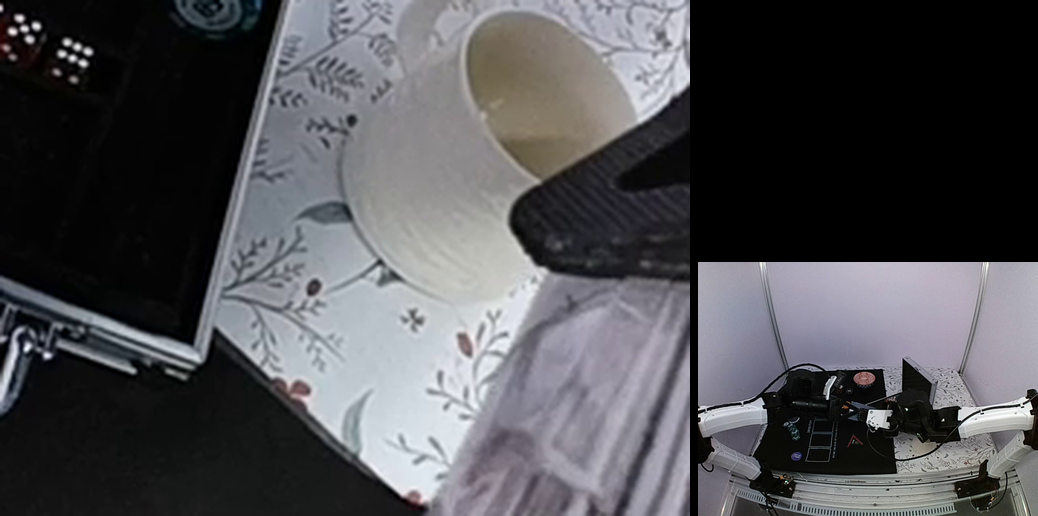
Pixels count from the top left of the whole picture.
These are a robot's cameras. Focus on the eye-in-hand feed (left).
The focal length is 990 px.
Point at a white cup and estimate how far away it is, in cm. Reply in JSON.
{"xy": [470, 125], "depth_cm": 34.7}
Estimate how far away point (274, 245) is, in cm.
37.7
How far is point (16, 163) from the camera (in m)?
0.327
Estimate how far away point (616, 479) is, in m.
0.086
